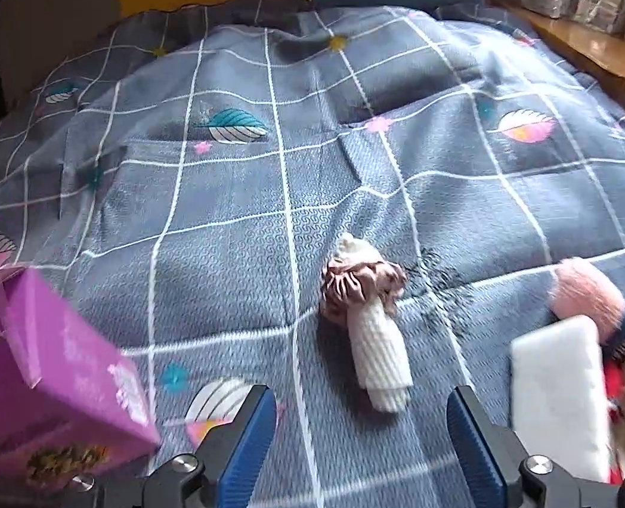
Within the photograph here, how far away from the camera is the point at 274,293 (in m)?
0.250

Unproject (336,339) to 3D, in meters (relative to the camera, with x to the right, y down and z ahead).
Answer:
(0.014, 0.051, 0.214)

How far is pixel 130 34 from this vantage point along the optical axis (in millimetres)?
549

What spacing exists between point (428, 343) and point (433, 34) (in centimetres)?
40.7

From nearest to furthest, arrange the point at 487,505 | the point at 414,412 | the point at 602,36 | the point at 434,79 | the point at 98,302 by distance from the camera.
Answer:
the point at 487,505
the point at 414,412
the point at 98,302
the point at 434,79
the point at 602,36

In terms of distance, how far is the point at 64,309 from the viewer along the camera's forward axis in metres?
0.148

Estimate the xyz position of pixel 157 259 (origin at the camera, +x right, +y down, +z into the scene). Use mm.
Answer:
(-119, 2, 265)

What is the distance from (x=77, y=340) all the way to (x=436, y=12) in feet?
2.598

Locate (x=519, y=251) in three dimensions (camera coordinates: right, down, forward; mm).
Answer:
(159, -5, 251)

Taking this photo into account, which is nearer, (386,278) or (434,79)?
(386,278)

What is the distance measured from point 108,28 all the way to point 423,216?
28.48 inches

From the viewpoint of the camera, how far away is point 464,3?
61.1 cm

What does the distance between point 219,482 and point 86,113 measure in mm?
456

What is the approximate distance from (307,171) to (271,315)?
16.2 centimetres

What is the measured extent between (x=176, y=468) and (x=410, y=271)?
0.210m

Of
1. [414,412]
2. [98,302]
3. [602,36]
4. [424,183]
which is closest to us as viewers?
[414,412]

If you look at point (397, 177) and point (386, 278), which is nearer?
point (386, 278)

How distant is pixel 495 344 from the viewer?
212 mm

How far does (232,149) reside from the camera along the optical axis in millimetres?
381

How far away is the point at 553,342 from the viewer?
178 mm

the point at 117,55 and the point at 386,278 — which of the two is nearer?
the point at 386,278

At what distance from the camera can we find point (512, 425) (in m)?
0.177

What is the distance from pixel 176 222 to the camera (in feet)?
0.997
